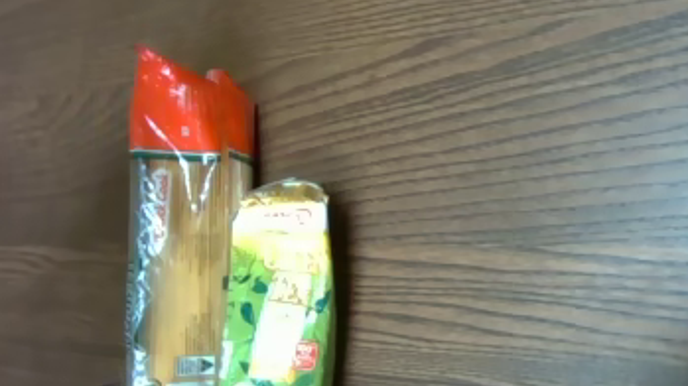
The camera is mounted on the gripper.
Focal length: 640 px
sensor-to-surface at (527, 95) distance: 13.0 inches
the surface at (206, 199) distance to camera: 15.5 inches
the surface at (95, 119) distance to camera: 20.7 inches
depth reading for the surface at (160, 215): 15.4 inches
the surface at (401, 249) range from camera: 14.3 inches
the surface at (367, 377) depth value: 14.5 inches
